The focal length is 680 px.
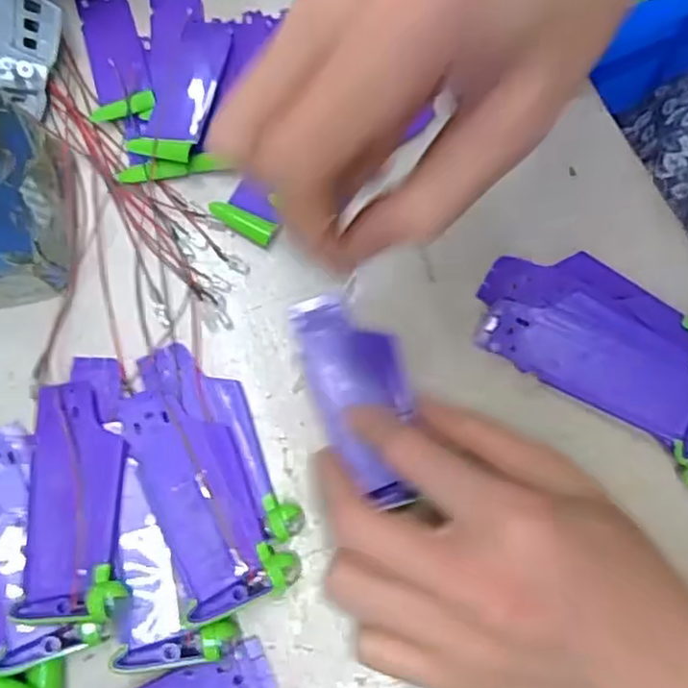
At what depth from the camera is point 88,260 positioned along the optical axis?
0.954 feet

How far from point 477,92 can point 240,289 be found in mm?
154

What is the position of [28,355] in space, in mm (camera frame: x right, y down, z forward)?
(-137, 5, 284)

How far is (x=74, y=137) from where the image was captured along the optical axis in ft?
0.997

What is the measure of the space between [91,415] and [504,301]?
175 millimetres

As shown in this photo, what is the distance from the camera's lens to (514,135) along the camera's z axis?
16.9 centimetres

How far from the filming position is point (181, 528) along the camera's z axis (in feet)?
0.831

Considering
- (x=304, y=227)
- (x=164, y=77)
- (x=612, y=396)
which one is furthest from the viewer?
(x=164, y=77)

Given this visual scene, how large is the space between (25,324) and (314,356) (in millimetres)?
127

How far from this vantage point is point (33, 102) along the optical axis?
30.5 cm

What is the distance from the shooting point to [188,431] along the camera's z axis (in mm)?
267

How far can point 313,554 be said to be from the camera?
0.264 meters

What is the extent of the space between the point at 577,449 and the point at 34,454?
0.710 feet

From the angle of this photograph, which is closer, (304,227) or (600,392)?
(304,227)

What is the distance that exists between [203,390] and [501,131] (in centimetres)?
16.1

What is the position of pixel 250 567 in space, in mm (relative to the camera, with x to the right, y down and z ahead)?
(-35, 82, 252)

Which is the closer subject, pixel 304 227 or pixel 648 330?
pixel 304 227

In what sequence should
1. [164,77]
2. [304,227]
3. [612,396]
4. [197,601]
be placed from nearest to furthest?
[304,227] < [197,601] < [612,396] < [164,77]

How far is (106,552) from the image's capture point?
9.65 inches

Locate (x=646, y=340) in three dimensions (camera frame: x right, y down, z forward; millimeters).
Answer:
(116, -2, 269)

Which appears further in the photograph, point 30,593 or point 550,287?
point 550,287

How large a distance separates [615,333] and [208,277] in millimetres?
168

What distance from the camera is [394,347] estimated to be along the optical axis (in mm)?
288
